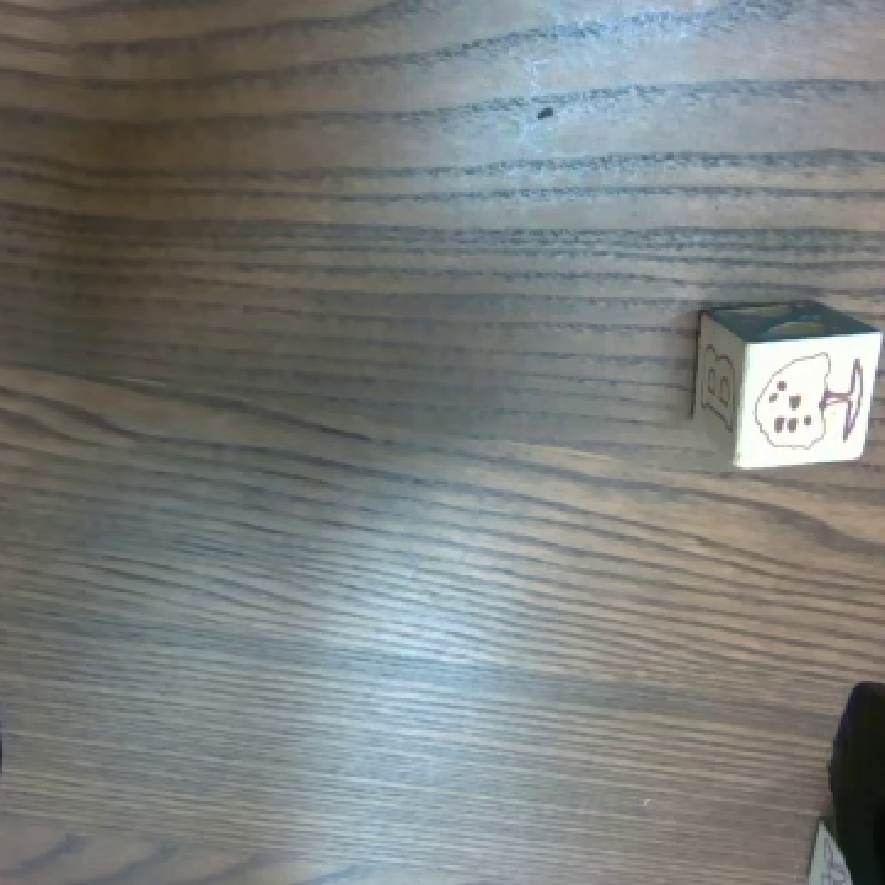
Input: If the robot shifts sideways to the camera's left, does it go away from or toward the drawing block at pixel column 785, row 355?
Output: away from
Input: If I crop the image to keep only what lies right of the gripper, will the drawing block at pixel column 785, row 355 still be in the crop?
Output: yes
